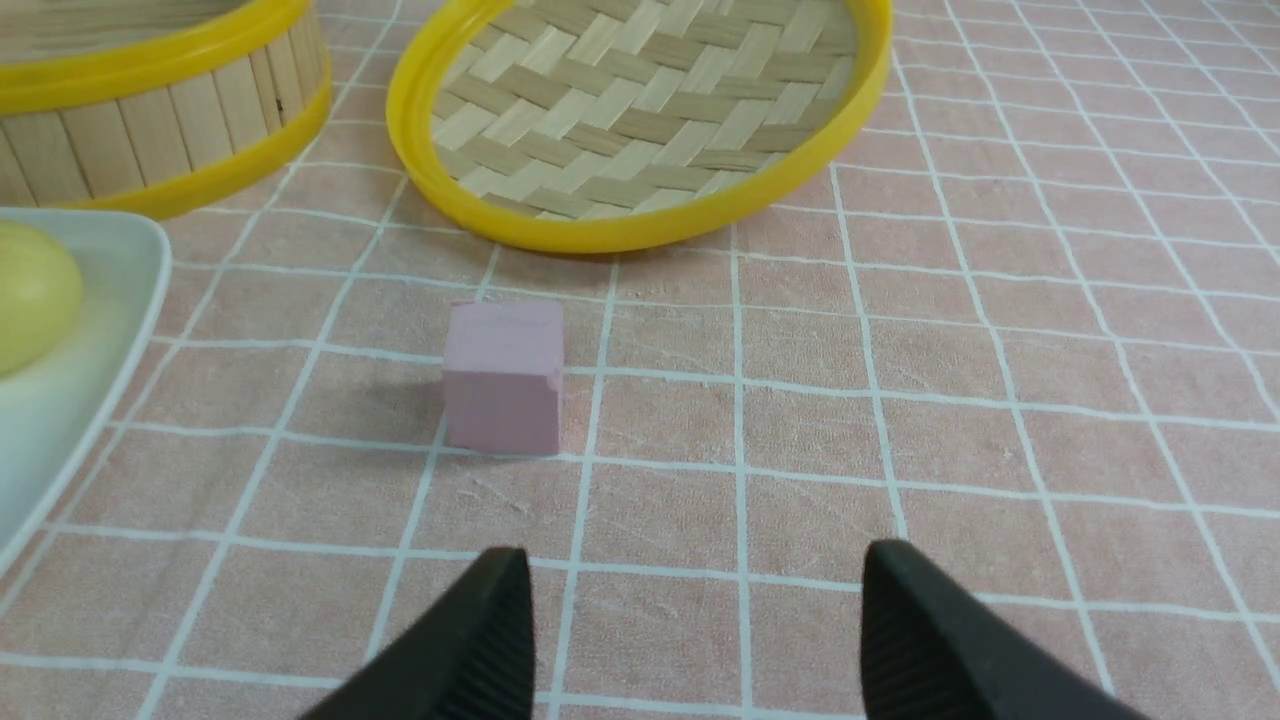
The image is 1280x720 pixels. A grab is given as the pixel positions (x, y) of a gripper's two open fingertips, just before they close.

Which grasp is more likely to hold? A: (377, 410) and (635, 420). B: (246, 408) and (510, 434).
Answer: A

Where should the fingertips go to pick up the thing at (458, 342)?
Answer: [[421, 394], [597, 397]]

